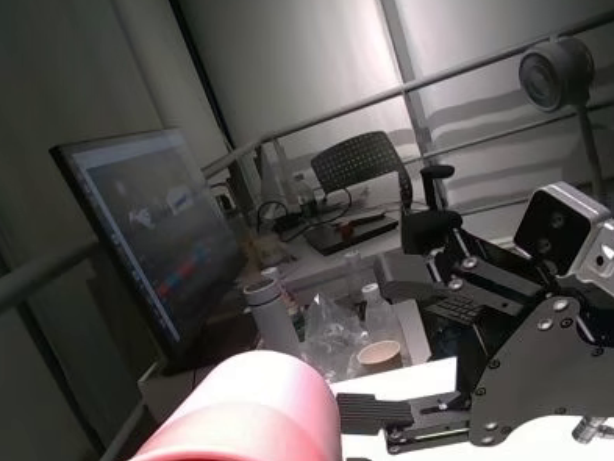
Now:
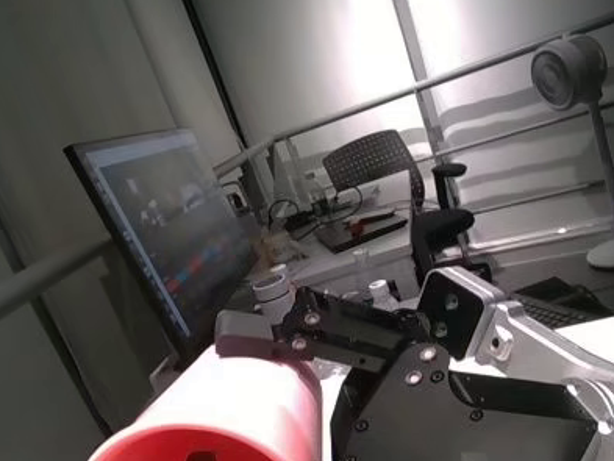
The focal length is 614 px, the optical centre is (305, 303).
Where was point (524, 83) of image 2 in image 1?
[512, 85]
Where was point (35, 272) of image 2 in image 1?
[24, 274]
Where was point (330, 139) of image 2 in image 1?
[318, 141]
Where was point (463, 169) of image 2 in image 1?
[451, 170]
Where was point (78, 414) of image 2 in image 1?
[63, 422]
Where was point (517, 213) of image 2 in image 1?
[505, 214]
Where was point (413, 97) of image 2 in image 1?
[401, 98]
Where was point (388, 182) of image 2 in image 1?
[376, 183]
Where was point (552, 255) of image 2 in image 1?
hidden
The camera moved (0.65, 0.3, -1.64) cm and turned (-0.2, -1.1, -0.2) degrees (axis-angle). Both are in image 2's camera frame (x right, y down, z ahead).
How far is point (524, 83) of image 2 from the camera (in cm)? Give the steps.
Match in image 1: (512, 85)
Lens distortion: small
With the camera's turn undone = (512, 85) rotated by (0.2, 1.1, 0.2) degrees = (526, 82)
Parallax in x = 526 - 524 = 2 px, too small to triangulate
Estimated depth ≈ 295.7 cm
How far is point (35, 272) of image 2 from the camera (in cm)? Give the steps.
Match in image 1: (24, 274)
Lens distortion: small
With the camera's turn undone = (24, 274) rotated by (0.2, 1.1, 0.2) degrees = (38, 271)
Parallax in x = 38 - 35 = 3 px, too small to triangulate
Estimated depth ≈ 104.5 cm
